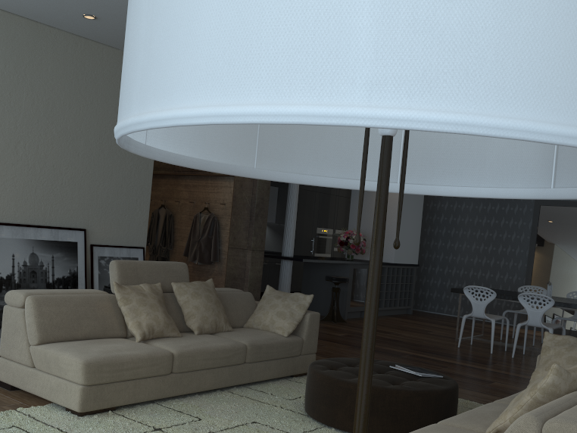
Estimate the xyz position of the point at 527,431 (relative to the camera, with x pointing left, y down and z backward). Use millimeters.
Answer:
(-870, 783, -2471)

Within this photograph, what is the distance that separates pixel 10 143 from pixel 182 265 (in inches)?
76.0

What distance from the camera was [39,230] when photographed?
244 inches

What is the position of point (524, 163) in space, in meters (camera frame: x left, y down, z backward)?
(-0.39, -0.09, -1.12)

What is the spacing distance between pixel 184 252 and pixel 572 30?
29.7 feet

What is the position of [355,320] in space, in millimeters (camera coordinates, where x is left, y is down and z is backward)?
(-1064, 1659, -10711)

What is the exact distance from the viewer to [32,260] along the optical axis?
609 centimetres

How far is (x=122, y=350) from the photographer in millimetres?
4454

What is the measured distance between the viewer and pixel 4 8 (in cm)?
579

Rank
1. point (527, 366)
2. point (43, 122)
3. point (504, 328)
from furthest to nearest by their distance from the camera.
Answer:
point (504, 328), point (527, 366), point (43, 122)

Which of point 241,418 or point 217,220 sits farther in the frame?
point 217,220

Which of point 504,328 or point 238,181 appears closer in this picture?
point 238,181

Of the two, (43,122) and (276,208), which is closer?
(43,122)

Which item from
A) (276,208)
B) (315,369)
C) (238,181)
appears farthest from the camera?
(276,208)

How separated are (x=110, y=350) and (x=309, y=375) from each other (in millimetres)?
1372

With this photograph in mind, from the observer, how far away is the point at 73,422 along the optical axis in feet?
13.0

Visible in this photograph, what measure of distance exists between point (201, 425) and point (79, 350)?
0.93 metres

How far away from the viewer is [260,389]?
17.4ft

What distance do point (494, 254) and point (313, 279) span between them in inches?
146

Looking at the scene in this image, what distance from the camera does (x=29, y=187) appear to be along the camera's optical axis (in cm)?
611

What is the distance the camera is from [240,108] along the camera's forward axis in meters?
0.59

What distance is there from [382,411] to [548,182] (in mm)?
3408

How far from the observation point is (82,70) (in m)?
6.51
